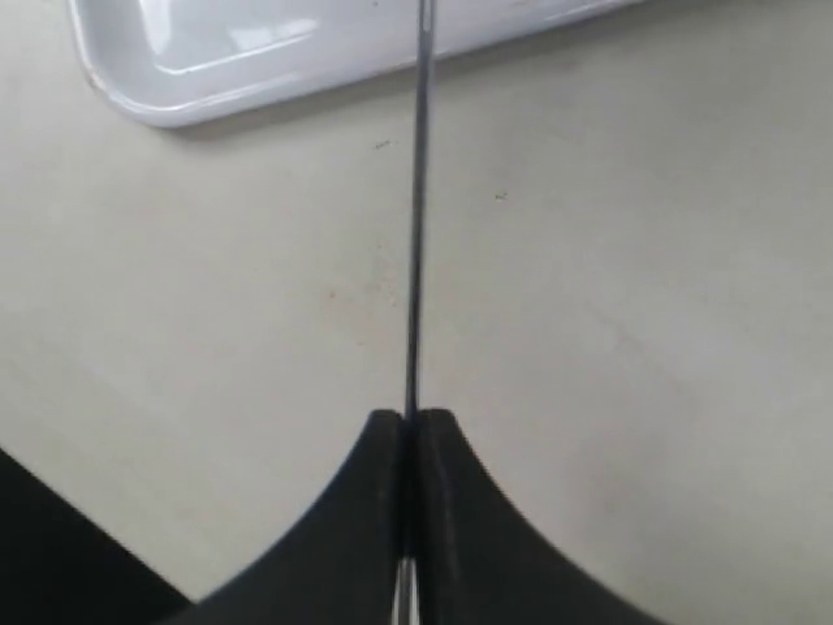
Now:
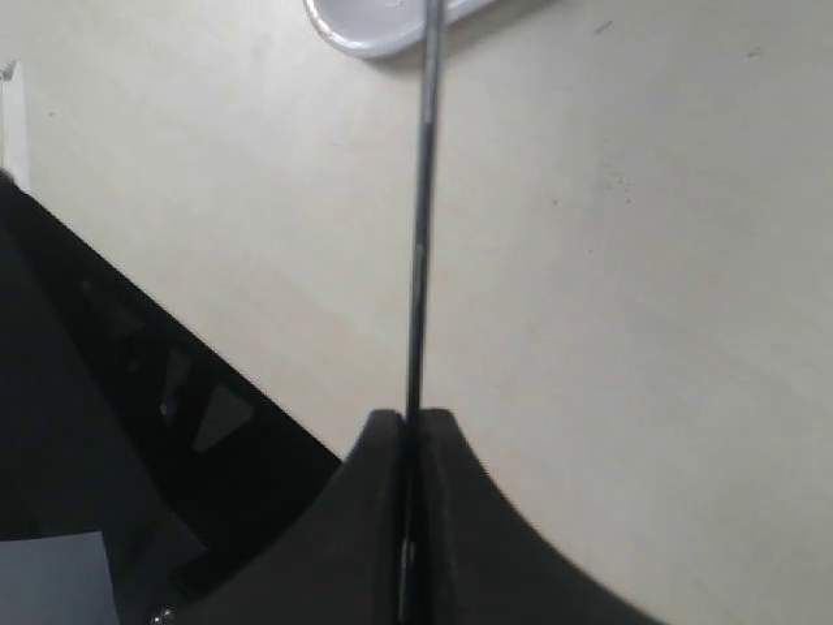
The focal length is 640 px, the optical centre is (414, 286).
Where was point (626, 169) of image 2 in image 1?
[394, 275]
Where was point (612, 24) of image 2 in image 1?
[389, 143]
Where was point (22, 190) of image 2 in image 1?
out of view
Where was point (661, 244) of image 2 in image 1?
[419, 344]
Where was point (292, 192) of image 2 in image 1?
[56, 245]
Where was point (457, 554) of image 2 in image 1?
on the gripper
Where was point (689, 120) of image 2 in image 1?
[446, 241]
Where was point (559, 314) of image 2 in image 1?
[329, 397]
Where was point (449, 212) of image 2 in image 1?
[231, 291]
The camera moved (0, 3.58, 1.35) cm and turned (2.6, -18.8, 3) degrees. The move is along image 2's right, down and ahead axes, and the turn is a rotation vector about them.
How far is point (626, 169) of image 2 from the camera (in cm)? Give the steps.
Match in image 1: (394, 275)
Lens distortion: small
Without the rotation = (394, 275) rotated by (-2.6, 18.8, -3) degrees = (610, 300)
Parallax in y = 300 - 169 = 131 px
Pixels from centre = 300 - 286 = 14 px
Depth = (focal length · move down - pixels from centre · move ahead) / parallax = (640 · 3.58 - 14 · 1.35) / 131 = (2291.2 - 18.9) / 131 = 2272.3 / 131 = 17.3 cm
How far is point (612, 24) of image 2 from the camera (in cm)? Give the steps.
Match in image 1: (389, 143)
Lens distortion: small
Without the rotation = (389, 143) rotated by (-2.6, 18.8, -3) degrees = (596, 164)
Parallax in y = 164 - 24 = 140 px
Pixels from centre = 164 - 286 = -122 px
Depth = (focal length · move down - pixels from centre · move ahead) / parallax = (640 · 3.58 - (-122) · 1.35) / 140 = (2291.2 - (-164.7)) / 140 = 2455.9 / 140 = 17.5 cm
